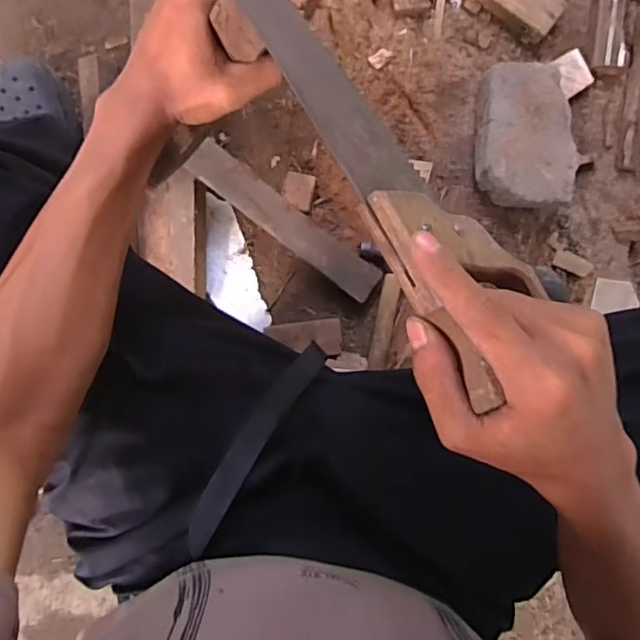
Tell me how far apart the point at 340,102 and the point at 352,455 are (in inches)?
11.90

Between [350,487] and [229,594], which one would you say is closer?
[229,594]

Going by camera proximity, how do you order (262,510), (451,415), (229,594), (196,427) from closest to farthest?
(451,415) → (229,594) → (262,510) → (196,427)

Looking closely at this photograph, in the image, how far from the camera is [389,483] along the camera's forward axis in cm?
47.9

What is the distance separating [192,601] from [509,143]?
713 millimetres

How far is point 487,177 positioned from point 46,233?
2.121 ft

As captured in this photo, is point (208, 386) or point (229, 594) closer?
point (229, 594)

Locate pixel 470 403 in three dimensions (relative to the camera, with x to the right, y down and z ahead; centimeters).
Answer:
(7.2, 4.0, 26.4)

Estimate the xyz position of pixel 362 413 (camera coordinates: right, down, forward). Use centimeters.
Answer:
(3.9, 8.6, 50.3)

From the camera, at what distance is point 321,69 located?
28.3 cm

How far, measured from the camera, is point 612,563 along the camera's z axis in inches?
12.62

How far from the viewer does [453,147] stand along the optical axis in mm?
861

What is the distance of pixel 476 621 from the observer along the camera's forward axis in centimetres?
48.8

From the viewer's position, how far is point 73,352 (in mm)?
350

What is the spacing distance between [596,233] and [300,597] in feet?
2.512

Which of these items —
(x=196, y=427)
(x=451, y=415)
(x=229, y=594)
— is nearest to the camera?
(x=451, y=415)

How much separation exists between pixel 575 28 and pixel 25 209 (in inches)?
32.59

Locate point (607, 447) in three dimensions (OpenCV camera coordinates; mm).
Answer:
(142, 63, 271)

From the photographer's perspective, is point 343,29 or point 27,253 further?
point 343,29

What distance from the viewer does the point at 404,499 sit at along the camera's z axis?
18.78 inches

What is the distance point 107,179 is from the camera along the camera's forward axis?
13.99 inches

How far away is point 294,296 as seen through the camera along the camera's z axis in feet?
2.926

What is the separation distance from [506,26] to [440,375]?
0.780 meters
